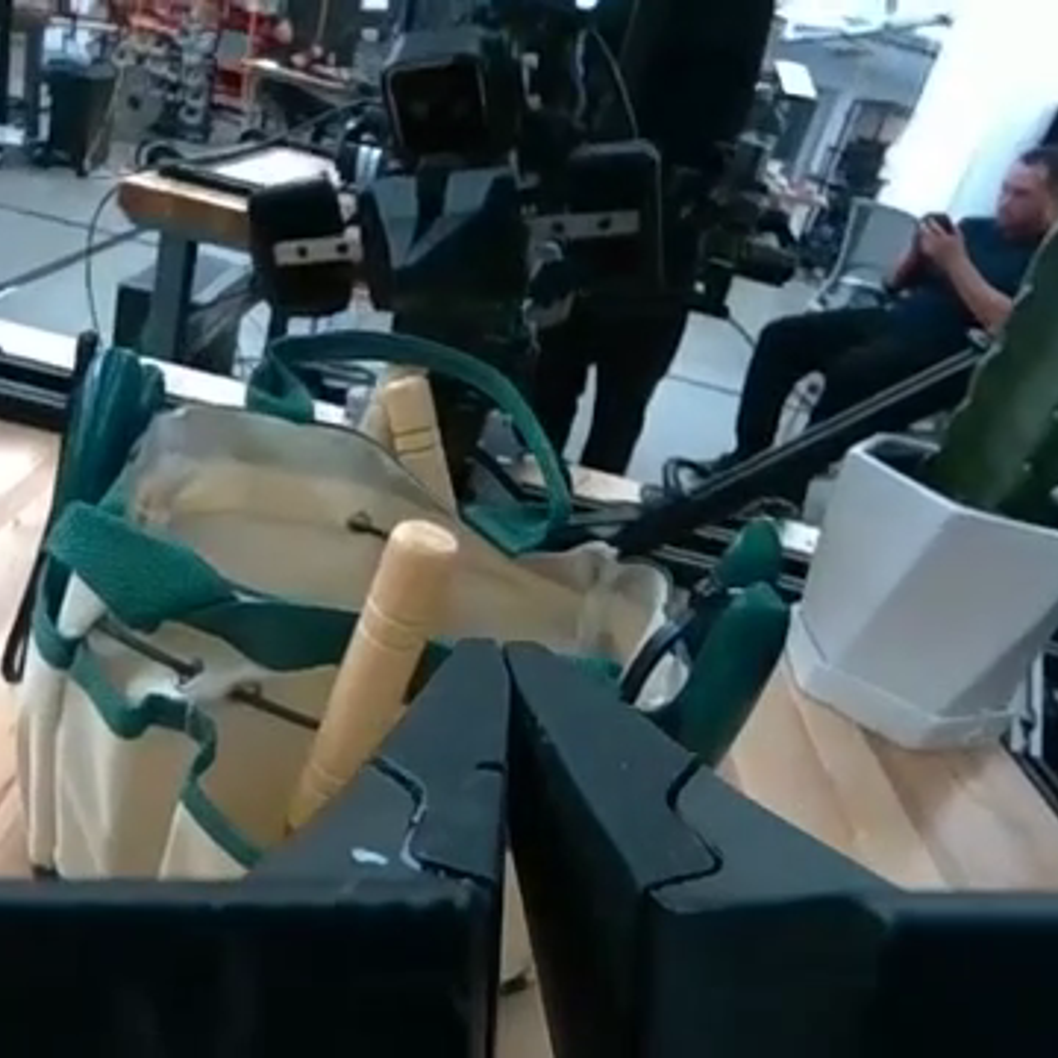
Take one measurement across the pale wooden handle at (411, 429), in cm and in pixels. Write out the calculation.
True size ≈ 4.3 cm
Endpoints: (400, 380), (426, 489)
Size in pixels = √((426 − 400)² + (489 − 380)²) = 112 px
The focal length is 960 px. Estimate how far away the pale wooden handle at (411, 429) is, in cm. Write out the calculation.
Distance = focal length × true size ÷ size in pixels = 960 × 4.3 ÷ 112 = 36.9 cm
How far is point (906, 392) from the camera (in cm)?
58.5
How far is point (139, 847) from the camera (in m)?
0.286
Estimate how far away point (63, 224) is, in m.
4.446
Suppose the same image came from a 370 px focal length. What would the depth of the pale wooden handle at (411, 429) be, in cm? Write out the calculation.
Distance = focal length × true size ÷ size in pixels = 370 × 4.3 ÷ 112 = 14.2 cm
